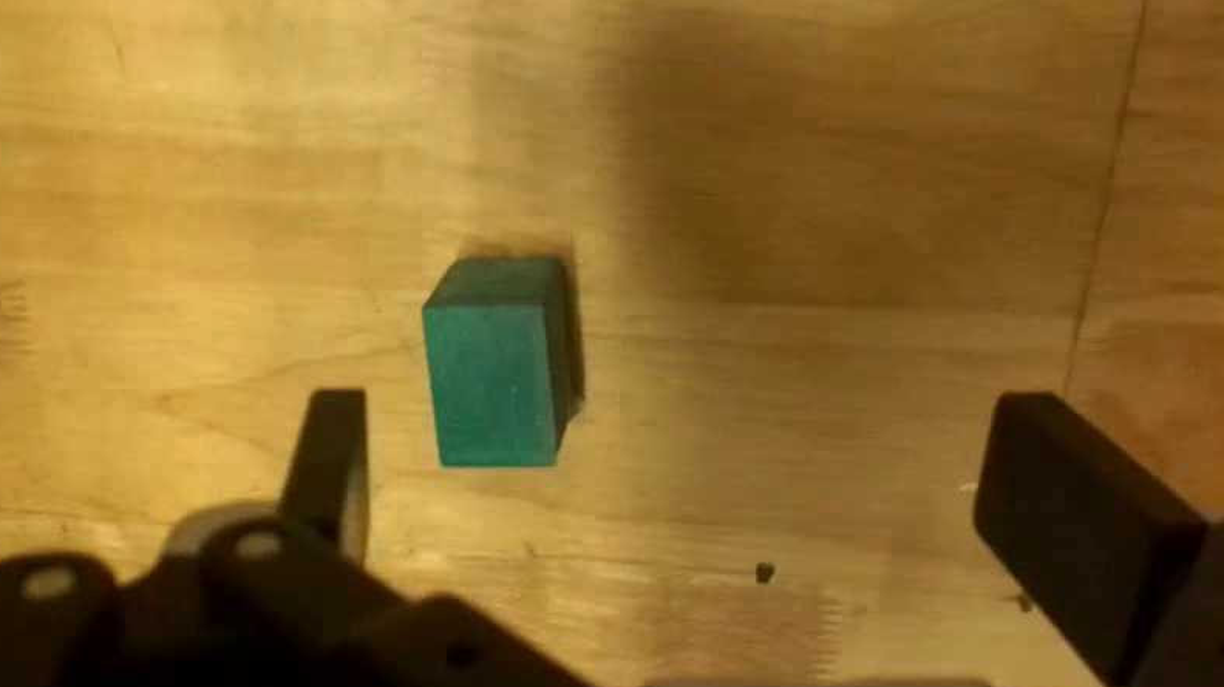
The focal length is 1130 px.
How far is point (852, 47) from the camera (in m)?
0.251
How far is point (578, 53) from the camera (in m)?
0.258
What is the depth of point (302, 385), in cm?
30.2
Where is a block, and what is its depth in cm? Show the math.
Position in the image: (495, 312)
Edge pixels: (499, 258), (499, 465)
Span in pixels = 465 - 258 = 207 px
Actual span ≈ 5.0 cm
Distance = focal length * actual span / span in pixels = 1130 * 5.0 / 207 = 27.3 cm
